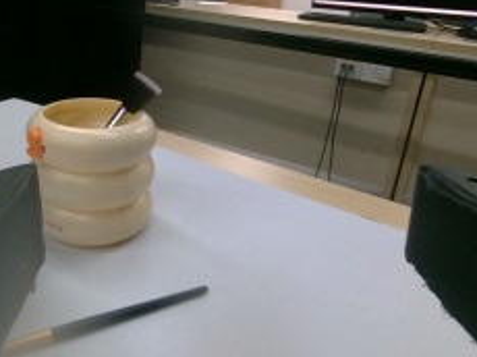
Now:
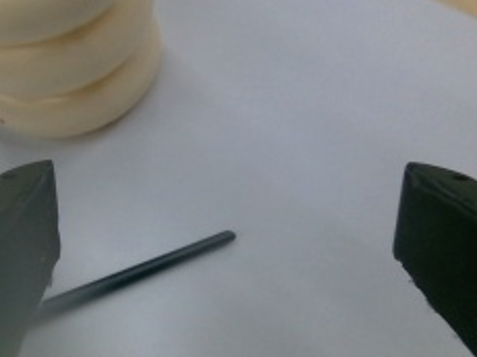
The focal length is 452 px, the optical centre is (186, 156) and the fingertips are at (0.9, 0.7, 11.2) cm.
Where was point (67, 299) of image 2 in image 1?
[71, 328]
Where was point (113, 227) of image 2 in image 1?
[122, 289]
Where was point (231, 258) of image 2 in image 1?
[205, 301]
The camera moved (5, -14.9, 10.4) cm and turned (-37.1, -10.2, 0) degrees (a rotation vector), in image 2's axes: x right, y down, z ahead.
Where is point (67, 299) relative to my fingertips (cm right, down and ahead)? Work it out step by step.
Match in image 1: (71, 328)
Lens distortion: small
Corrected for the turn = (71, 328) rotated by (37.1, 10.2, 0) degrees = (158, 23)
Parallax in y = 23 − 299 = -276 px
Pixels from centre = 23 − 156 = -133 px
Depth = (focal length × move down − pixels from centre × move ahead) / parallax = (452 × (-14.9) − (-133) × 10.4) / (-276) = (-6734.8 − (-1383.2)) / (-276) = -5351.6 / (-276) = 19.4 cm
Right of the camera = (x − centre x) × depth / focal length = (67 − 186) × 19.4 / 452 = -5.1 cm
Down from the camera = (y − centre y) × depth / focal length = (299 − 156) × 19.4 / 452 = 6.1 cm
From the fingertips = (right, down, depth) − fingertips = (-5.1, 6.1, 19.4) − (0.9, 0.7, 11.2) = (-6.0, 5.4, 8.2) cm
Would closing now pinch that exact spot? no
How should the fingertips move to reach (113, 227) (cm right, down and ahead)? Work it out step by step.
Match in image 1: (122, 289)
Lens distortion: small
Corrected for the turn = (122, 289) rotated by (37.1, 10.2, 0) degrees = (205, -16)
Parallax in y = -16 − 227 = -243 px
Pixels from centre = -16 − 156 = -172 px
Depth = (focal length × move down − pixels from centre × move ahead) / parallax = (452 × (-14.9) − (-172) × 10.4) / (-243) = (-6734.8 − (-1788.8)) / (-243) = -4946 / (-243) = 20.4 cm
Right of the camera = (x − centre x) × depth / focal length = (113 − 186) × 20.4 / 452 = -3.3 cm
Down from the camera = (y − centre y) × depth / focal length = (227 − 156) × 20.4 / 452 = 3.2 cm
From the fingertips = (right, down, depth) − fingertips = (-3.3, 3.2, 20.4) − (0.9, 0.7, 11.2) = (-4.2, 2.5, 9.2) cm
Would closing now pinch that exact spot? no
